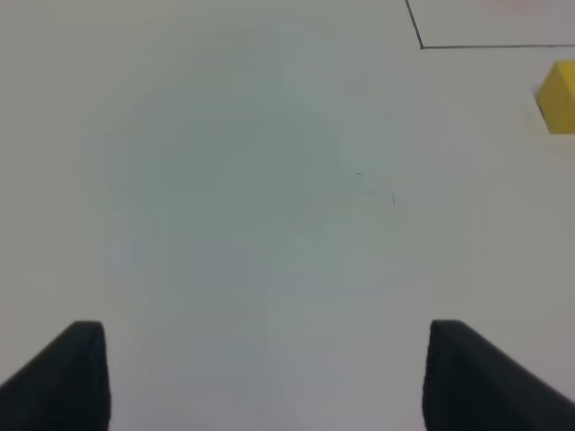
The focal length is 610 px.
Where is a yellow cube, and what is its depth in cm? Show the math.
Location: (560, 96)
Edge pixels: (555, 63), (555, 134)
Size in the image = 134 - 63 = 71 px
Actual size: about 5.2 cm
Depth = focal length * actual size / size in the image = 610 * 5.2 / 71 = 44.7 cm
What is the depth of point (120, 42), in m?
0.50
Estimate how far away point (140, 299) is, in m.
0.37
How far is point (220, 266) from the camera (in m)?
0.39
